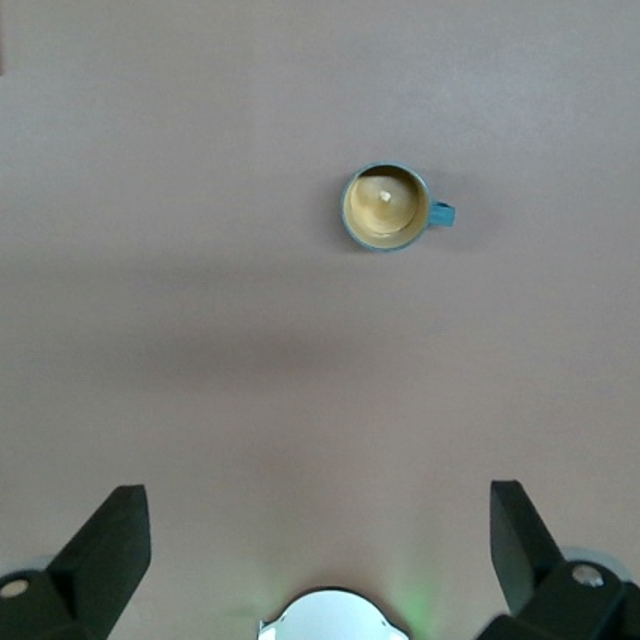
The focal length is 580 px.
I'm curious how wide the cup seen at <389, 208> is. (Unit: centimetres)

9.6 cm

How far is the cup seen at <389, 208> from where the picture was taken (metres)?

0.619 m

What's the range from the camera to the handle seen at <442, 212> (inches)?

23.6 in

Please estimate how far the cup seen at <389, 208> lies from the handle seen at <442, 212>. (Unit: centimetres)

5.7 cm

